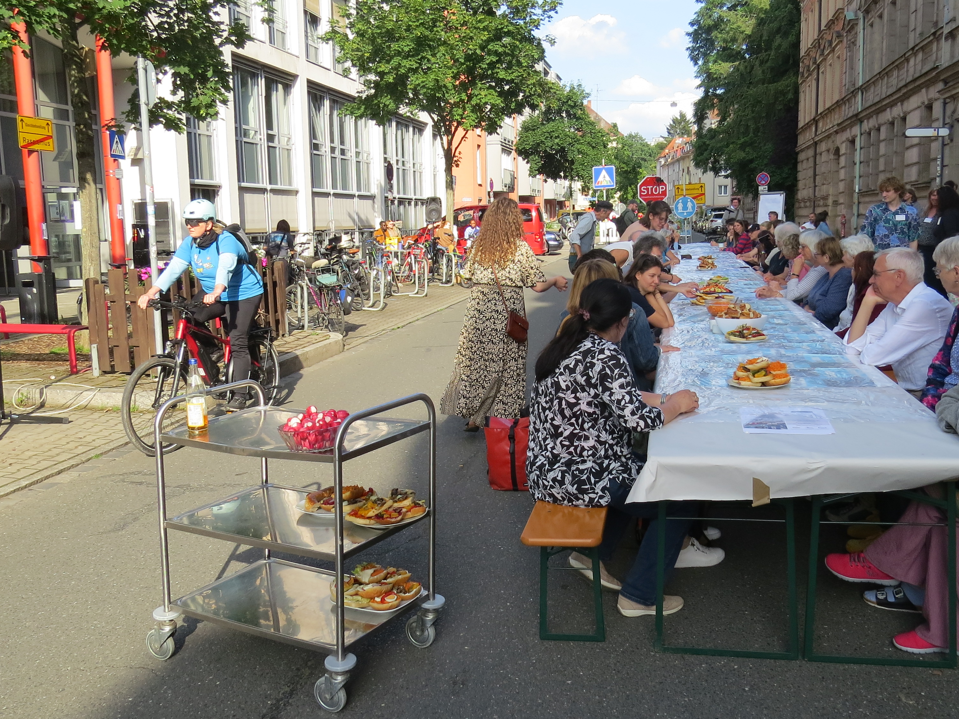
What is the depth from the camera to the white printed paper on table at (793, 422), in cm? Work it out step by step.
Edges: (741, 420), (829, 420)
Physical size across the line of sight ≈ 37.3 cm
Size in the image = 829 − 741 = 88 px
Focal length ≈ 920 px
Depth = focal length × physical size / size in the image = 920 × 37.3 / 88 = 390.0 cm
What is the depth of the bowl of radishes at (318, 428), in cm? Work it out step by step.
Edges: (278, 429), (349, 414)
Physical size across the line of sight ≈ 28.0 cm
Size in the image = √((349 − 278)² + (429 − 414)²) = 73 px
Depth = focal length × physical size / size in the image = 920 × 28.0 / 73 = 352.9 cm
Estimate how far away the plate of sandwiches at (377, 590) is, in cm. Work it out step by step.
Edges: (344, 581), (421, 591)
Physical size across the line of sight ≈ 31.6 cm
Size in the image = √((421 − 344)² + (591 − 581)²) = 78 px
Depth = focal length × physical size / size in the image = 920 × 31.6 / 78 = 372.7 cm
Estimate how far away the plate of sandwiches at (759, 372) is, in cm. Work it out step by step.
Edges: (728, 380), (790, 377)
Physical size across the line of sight ≈ 30.8 cm
Size in the image = √((790 − 728)² + (380 − 377)²) = 62 px
Depth = focal length × physical size / size in the image = 920 × 30.8 / 62 = 457.0 cm
